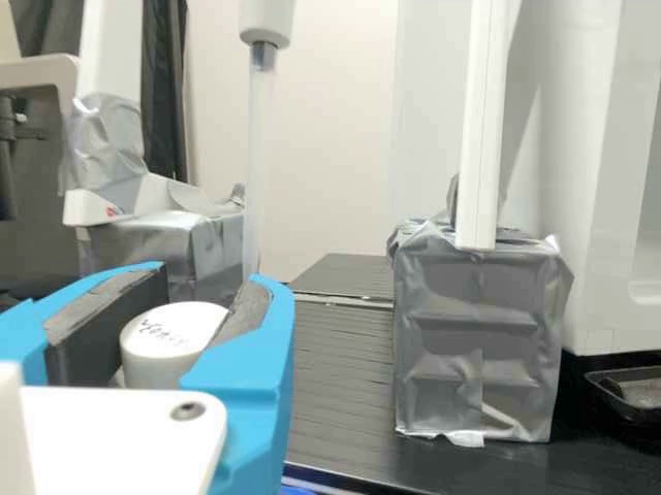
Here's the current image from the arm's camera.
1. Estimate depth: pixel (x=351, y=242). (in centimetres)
107.4
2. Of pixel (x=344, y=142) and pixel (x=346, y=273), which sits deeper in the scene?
pixel (x=344, y=142)
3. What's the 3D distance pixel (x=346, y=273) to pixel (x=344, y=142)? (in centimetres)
50.8
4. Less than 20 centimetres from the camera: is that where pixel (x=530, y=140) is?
No.
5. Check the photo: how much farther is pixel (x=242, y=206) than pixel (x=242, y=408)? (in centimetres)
33.8
